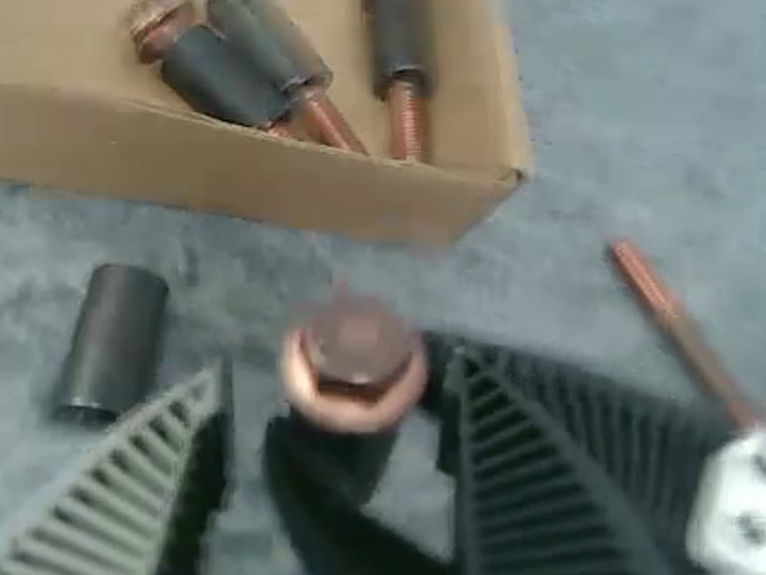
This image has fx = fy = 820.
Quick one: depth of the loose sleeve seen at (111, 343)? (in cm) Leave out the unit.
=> 15.2
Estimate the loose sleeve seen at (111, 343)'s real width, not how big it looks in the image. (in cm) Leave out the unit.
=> 1.6
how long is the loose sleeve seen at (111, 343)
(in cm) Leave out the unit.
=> 3.2
